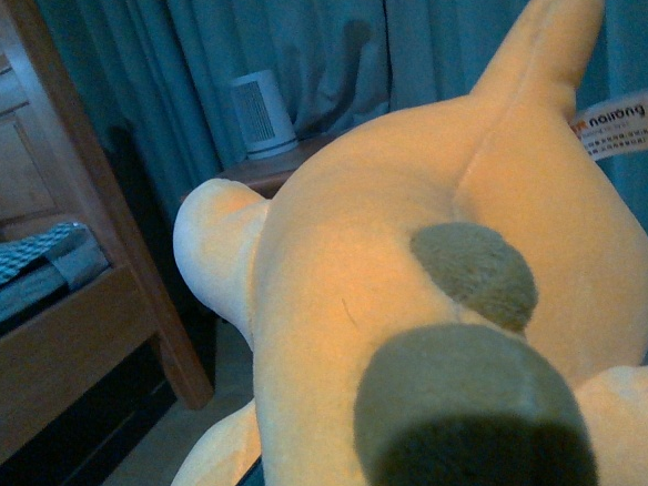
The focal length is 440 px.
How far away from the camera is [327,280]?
0.071m

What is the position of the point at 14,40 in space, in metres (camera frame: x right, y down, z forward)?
(-0.476, -0.312, 0.697)

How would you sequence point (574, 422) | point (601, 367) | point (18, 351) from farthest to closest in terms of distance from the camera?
point (18, 351)
point (601, 367)
point (574, 422)

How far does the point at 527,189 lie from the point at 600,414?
0.185ft

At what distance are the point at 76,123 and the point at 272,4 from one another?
477mm

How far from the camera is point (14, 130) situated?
2.662 feet

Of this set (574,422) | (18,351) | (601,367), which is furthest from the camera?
(18,351)

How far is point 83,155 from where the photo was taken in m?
0.761

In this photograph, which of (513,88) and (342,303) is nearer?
(342,303)

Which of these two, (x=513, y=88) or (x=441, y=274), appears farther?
(x=513, y=88)

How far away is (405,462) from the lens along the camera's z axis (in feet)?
0.168

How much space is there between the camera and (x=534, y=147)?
12.2 cm

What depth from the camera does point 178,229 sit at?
0.161 meters

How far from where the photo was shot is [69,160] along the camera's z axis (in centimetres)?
76.7

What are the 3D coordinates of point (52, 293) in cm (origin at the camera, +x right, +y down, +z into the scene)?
(-46.0, 8.6, 75.4)

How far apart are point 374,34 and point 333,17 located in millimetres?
95

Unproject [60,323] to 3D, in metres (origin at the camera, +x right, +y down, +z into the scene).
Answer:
(-0.429, 0.131, 0.722)

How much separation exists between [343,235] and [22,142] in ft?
3.068

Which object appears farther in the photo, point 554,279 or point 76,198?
point 76,198

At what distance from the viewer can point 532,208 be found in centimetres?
11.1

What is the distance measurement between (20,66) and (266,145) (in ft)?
1.399

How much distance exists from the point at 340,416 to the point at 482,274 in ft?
0.096

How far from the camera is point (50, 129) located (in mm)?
750
